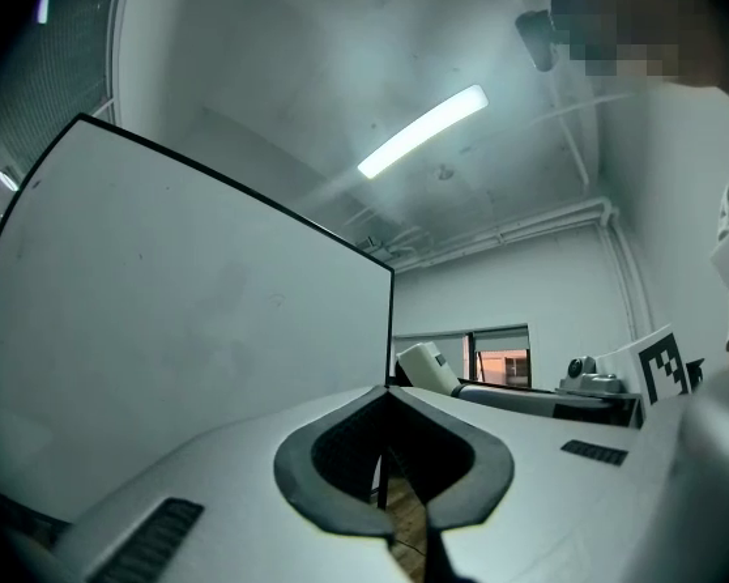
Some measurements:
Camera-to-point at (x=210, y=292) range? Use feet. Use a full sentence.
The point at (x=210, y=292) has a depth from the camera of 1.3 feet.

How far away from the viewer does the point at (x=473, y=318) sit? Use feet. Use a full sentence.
Seen from the camera, the point at (x=473, y=318) lies at a depth of 7.8 feet.

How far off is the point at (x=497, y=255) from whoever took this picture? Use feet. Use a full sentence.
The z-distance from the camera to the point at (x=497, y=255) is 7.6 feet.

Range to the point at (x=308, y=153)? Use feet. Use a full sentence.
The camera's distance to the point at (x=308, y=153) comes out to 7.6 feet.

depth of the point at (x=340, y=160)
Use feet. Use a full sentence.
The camera's distance to the point at (x=340, y=160) comes out to 7.6 feet.

